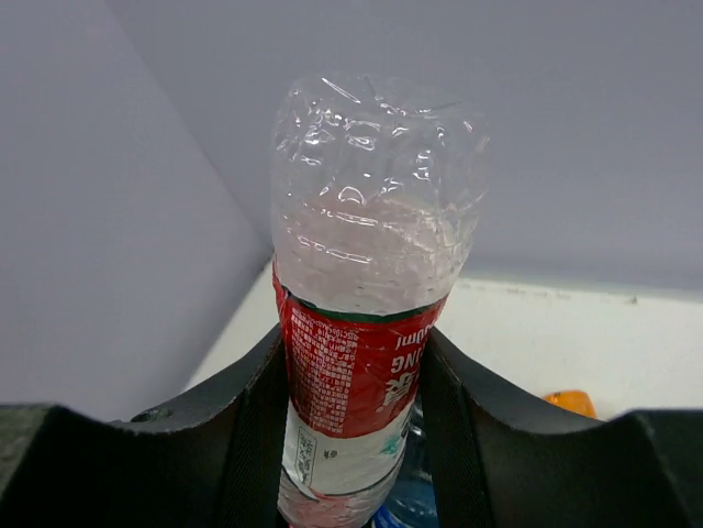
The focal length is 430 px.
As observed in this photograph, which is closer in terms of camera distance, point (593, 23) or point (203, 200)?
point (593, 23)

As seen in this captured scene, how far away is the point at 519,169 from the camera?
55.5 centimetres

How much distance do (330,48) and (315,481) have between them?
521mm

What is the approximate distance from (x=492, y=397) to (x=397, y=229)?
0.170 ft

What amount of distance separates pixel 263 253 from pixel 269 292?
0.490 ft

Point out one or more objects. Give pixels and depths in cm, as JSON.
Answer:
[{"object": "red-label bottle", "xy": [368, 331], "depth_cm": 11.3}]

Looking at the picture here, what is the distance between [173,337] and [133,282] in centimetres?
13.1

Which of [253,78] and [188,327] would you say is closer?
[253,78]

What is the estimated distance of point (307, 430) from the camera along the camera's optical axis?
13.8 cm

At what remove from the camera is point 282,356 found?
0.119m

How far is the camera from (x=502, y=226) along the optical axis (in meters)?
0.637

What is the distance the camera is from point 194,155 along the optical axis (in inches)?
30.97

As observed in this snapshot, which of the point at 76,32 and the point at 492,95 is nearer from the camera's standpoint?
the point at 492,95

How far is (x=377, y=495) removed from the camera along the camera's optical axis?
0.162m

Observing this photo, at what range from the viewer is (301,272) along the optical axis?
0.115 metres

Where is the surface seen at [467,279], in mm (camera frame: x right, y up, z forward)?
(174, -15, 704)

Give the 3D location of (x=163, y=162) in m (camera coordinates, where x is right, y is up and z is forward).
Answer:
(-0.337, 0.185, 0.733)

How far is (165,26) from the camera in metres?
0.613
